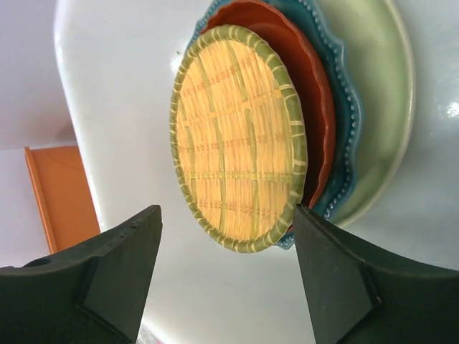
Give me the side offset to the blue plate at (303,13), measured from the fingertips. (in metres) Roughly is fine. 0.04 metres to the right
How far past the fingertips, in the pointing direction, is the woven yellow-green plate at (238,136)? (in metres) Roughly is fine. 0.09 metres
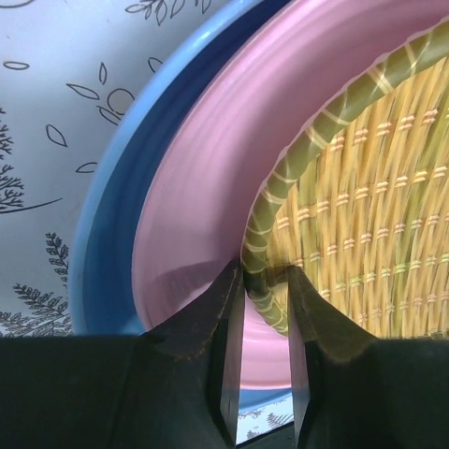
Give me the side offset to the woven yellow plate at (420,201), measured from the fingertips. (in metres) Roughly is fine. 0.06 metres to the right
How far past the fingertips, in the pointing direction, is the woven yellow plate at (420,201)? (in metres) Roughly is fine. 0.02 metres
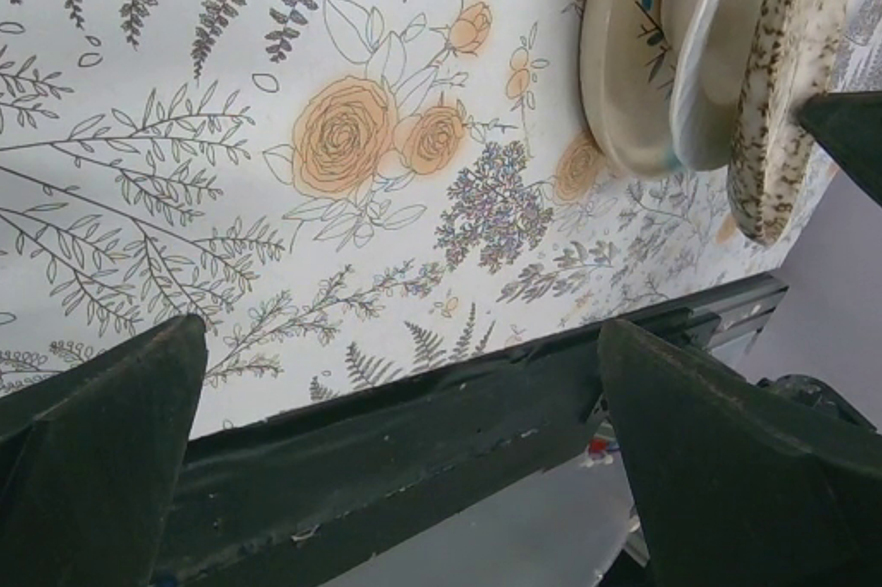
Give me the side offset to the cream floral plate at (628,64), measured from the fingertips. (in metres) Roughly is fine. 0.09 metres to the right
How far past the fingertips, in the pointing direction, is the speckled plate at (800,30)? (in metres) Roughly is fine. 0.18 metres
